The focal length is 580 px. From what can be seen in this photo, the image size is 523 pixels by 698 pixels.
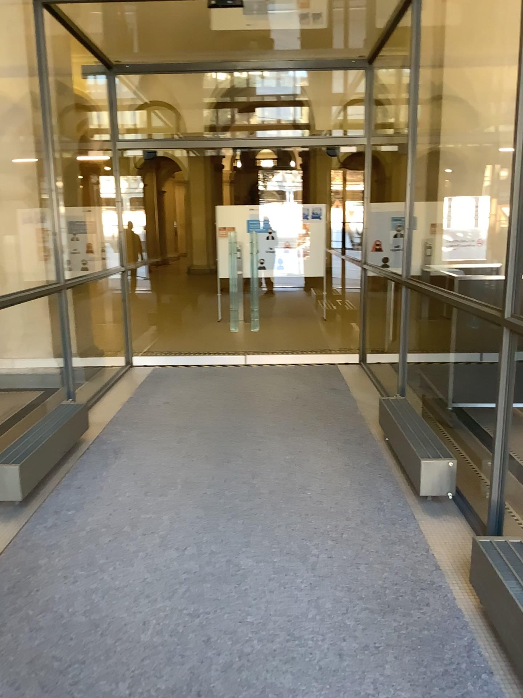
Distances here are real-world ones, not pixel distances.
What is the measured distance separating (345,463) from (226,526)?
109 cm

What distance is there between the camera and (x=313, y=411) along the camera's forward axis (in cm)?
489

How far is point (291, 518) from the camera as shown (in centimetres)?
313

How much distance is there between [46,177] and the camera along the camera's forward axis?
14.7 ft

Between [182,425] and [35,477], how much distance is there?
1377 millimetres

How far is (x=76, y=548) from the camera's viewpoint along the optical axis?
9.37ft

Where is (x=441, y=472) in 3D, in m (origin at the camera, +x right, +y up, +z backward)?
(0.99, -0.72, -3.17)

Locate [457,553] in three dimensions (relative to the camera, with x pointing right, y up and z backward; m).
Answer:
(0.93, -1.00, -2.73)

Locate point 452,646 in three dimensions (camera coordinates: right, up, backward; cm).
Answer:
(72, -114, -216)

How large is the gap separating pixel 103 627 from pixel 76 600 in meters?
0.23

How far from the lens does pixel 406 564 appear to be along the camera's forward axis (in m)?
2.67

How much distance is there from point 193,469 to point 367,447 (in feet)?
4.11

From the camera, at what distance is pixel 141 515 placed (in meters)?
3.18

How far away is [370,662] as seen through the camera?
2.09m

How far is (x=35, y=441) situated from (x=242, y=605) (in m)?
1.83

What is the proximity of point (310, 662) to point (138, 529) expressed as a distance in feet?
4.12

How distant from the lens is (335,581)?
101 inches

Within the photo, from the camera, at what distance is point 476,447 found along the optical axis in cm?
333
